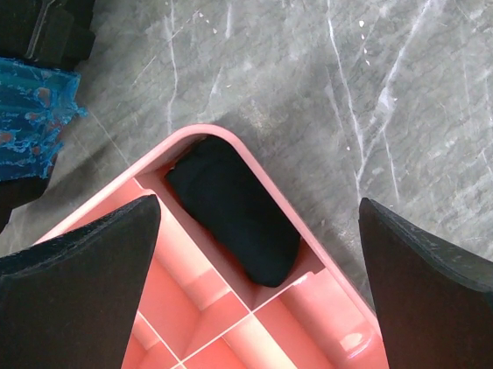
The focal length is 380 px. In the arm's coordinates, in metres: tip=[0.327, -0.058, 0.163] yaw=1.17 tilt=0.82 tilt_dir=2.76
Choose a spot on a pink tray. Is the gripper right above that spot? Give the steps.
Pink tray: at (215, 321)
Going straight down, the gripper lands at: (265, 184)
Error right in the picture ~ -0.038 m
Error up in the picture ~ -0.106 m
Picture right, in the arm's axes = (cos(yaw), sin(yaw)) = (cos(1.17), sin(1.17)) = (0.390, 0.921)
Picture up, in the arm's axes = (-sin(yaw), cos(yaw)) = (-0.921, 0.390)
Move = error right * picture right + error up * picture up = -0.038 * (0.390, 0.921) + (-0.106) * (-0.921, 0.390) = (0.083, -0.076) m
Target = tip + move = (0.327, -0.058) + (0.083, -0.076) = (0.410, -0.134) m
Length of the move = sqrt(0.083**2 + (-0.076)**2) = 0.113 m
Lined up (within 0.02 m)? 0.113 >= 0.02, so no
